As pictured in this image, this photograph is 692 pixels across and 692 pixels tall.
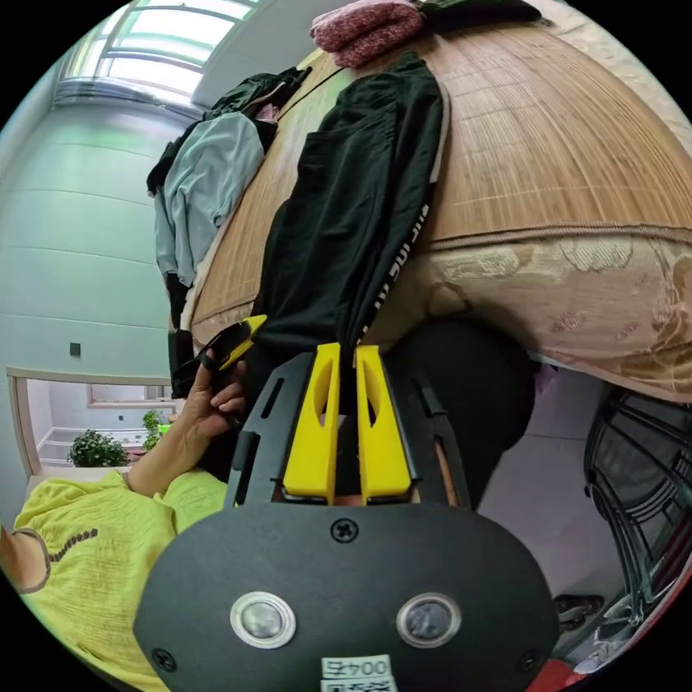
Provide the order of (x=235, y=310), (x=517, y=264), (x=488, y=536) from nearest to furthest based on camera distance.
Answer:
(x=488, y=536) → (x=517, y=264) → (x=235, y=310)

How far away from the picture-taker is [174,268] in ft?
3.34

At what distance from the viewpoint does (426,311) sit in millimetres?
292

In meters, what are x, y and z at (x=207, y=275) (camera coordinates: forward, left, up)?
(0.966, 0.663, 0.346)

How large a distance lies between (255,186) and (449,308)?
3.014 ft

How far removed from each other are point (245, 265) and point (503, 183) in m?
0.67

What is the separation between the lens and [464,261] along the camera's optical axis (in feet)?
0.77

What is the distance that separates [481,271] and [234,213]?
1058 mm

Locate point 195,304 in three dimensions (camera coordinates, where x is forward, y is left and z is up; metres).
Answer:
(1.033, 0.776, 0.219)

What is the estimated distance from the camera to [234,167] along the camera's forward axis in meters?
0.77

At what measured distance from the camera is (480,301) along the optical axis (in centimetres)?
23.5

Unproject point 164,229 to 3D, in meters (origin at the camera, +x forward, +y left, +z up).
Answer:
(0.925, 0.980, 0.639)

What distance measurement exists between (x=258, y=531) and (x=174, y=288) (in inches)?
62.12

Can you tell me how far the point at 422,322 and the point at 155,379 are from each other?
2.97 meters

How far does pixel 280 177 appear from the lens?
1.999ft

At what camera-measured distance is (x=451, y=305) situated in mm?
262

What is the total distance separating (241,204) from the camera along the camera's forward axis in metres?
0.83

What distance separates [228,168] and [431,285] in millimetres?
1103

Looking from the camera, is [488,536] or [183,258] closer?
[488,536]

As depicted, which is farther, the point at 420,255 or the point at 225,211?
the point at 225,211

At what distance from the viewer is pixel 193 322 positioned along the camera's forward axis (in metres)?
1.02

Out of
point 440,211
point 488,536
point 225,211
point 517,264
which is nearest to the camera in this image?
point 488,536
